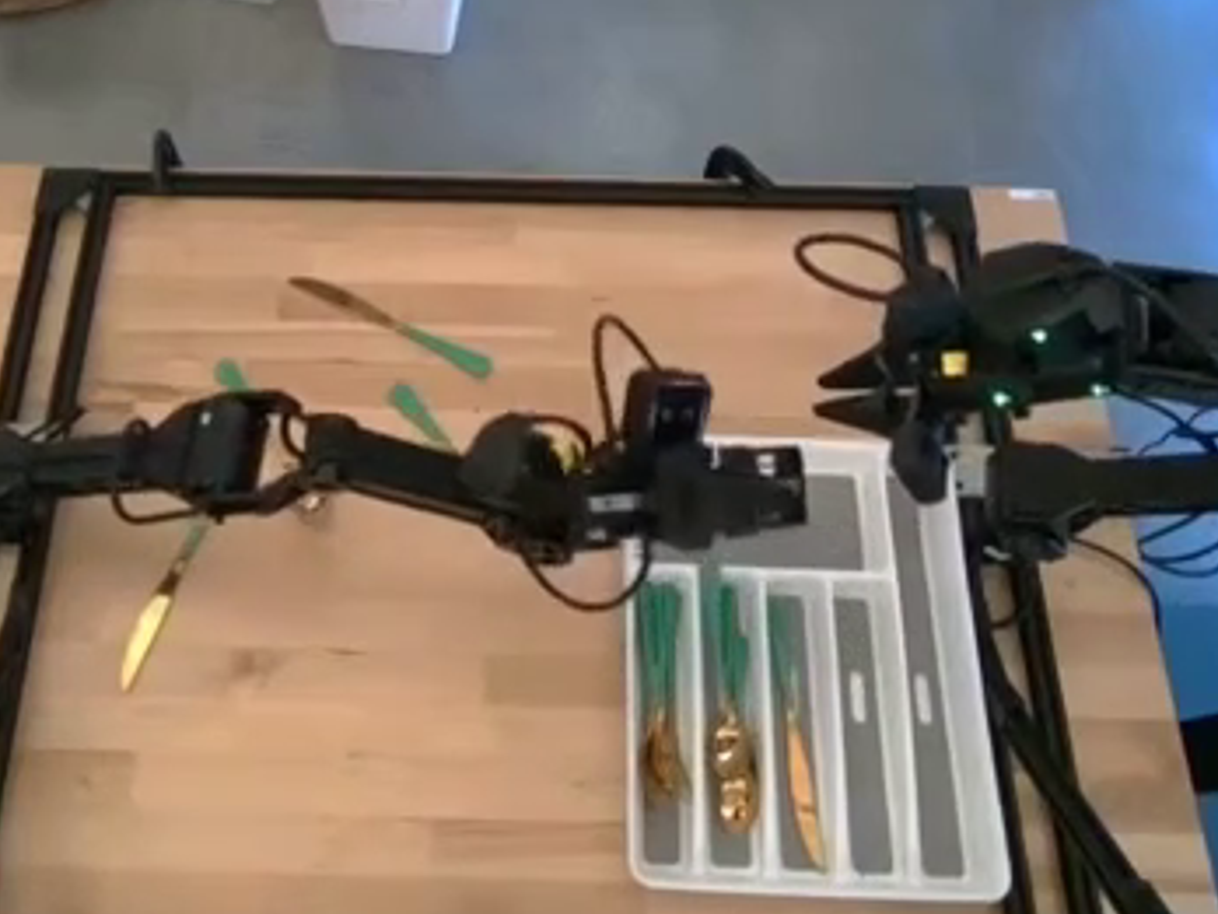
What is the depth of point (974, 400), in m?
0.747
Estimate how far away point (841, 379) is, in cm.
83.7
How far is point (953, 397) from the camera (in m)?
0.753
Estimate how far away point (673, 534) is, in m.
0.686
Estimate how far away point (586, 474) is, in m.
0.691
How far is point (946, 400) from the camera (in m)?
0.757
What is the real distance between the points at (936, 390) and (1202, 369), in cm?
15.3
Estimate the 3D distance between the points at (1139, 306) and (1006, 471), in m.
0.294
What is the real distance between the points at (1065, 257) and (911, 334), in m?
0.101
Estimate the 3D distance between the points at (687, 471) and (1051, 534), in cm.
42.2
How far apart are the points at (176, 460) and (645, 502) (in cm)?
34.1
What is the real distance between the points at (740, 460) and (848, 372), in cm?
17.3
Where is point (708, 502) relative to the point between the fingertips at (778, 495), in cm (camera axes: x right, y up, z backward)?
-3.4, -0.8, -3.0
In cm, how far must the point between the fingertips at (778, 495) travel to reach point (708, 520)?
4.7
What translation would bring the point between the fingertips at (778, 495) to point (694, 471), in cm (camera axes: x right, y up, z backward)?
-4.1, 1.1, -4.0
